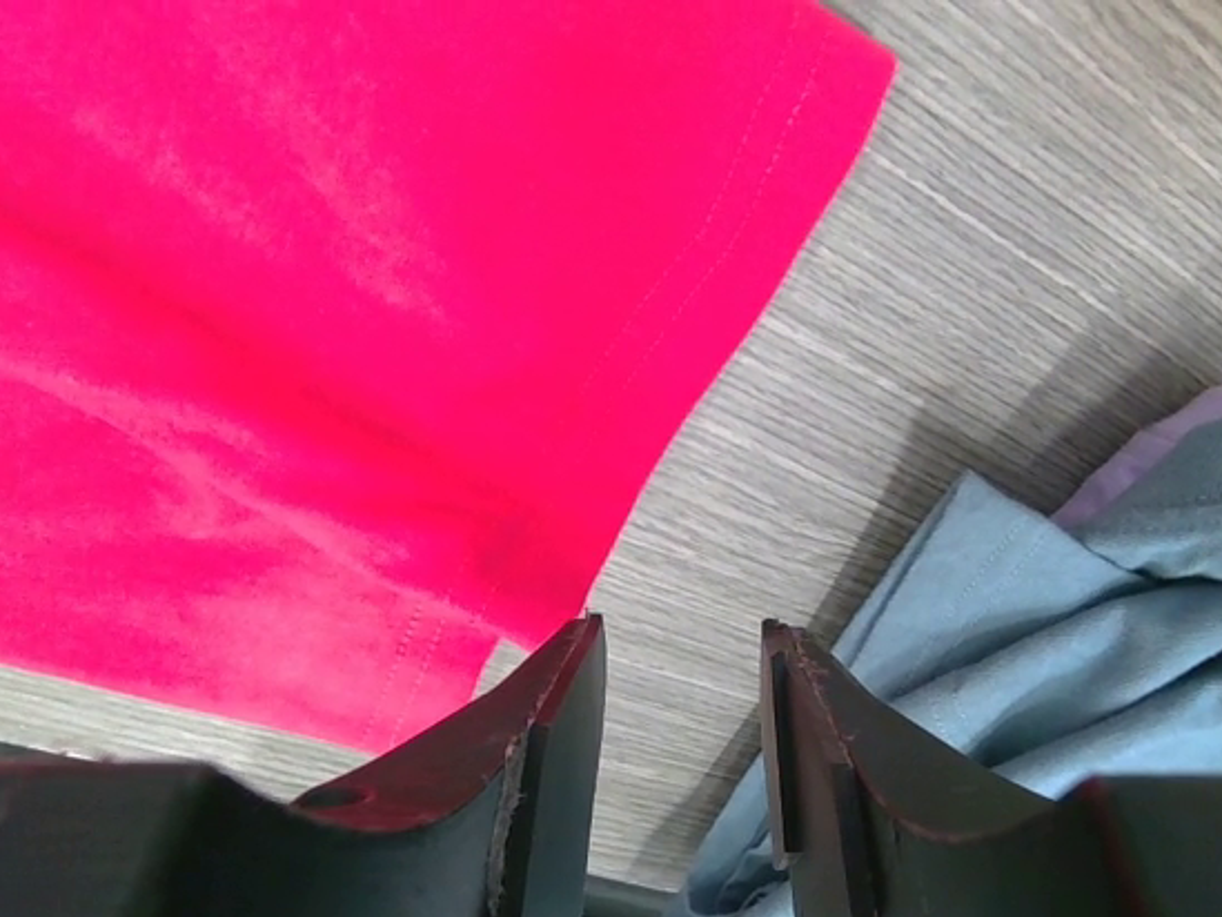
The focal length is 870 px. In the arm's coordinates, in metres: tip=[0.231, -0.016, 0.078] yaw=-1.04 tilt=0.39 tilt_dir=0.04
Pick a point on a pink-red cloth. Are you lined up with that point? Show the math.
Pink-red cloth: at (370, 290)
Spot straight below the gripper: (650, 513)
Gap right in the image ≈ -0.051 m
Gap up in the image ≈ 0.047 m
Image right, in the arm's axes = (cos(yaw), sin(yaw)) = (cos(-1.04), sin(-1.04)) = (0.506, -0.862)
Image up, in the arm's axes = (-sin(yaw), cos(yaw)) = (0.862, 0.506)
Move = gap right * image right + gap up * image up = -0.051 * (0.506, -0.862) + 0.047 * (0.862, 0.506) = (0.015, 0.068) m
Target = tip + move = (0.231, -0.016) + (0.015, 0.068) = (0.246, 0.052) m
Length of the move = sqrt(0.015^2 + 0.068^2) = 0.070 m
Lined up (within 0.02 m)? 0.070 >= 0.02, so no
